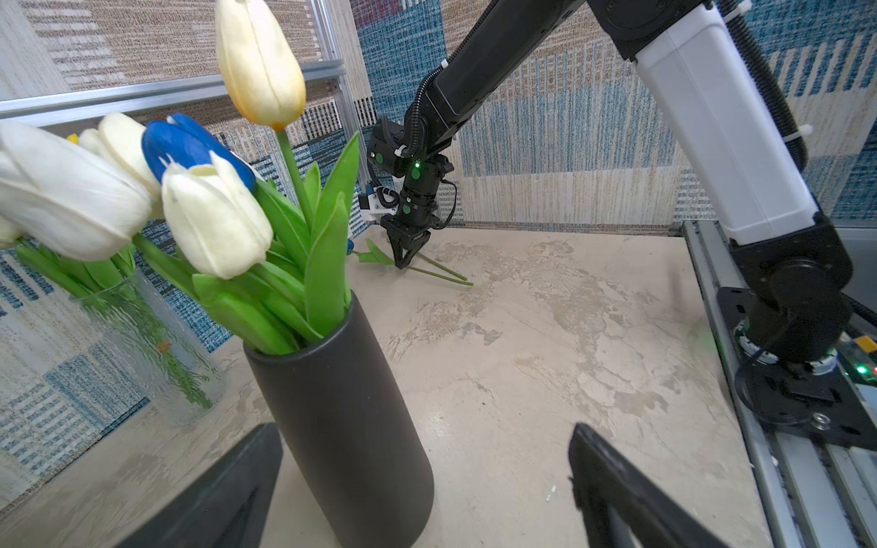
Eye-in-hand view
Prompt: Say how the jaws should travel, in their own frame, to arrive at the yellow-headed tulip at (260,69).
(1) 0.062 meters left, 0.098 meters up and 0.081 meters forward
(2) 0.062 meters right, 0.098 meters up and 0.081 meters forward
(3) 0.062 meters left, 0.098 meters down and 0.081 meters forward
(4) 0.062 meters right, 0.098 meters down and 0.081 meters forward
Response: 1

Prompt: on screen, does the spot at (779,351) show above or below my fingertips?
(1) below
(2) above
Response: 2

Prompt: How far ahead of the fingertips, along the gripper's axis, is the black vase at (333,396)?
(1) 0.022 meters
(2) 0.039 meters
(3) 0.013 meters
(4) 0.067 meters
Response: 4

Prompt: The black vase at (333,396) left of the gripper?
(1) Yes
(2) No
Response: 1

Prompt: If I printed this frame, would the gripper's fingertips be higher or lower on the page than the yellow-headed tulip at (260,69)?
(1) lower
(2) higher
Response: 1

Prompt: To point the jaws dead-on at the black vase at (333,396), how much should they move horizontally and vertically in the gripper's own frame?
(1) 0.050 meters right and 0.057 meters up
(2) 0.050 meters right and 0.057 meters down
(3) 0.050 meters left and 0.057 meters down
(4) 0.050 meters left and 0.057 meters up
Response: 3

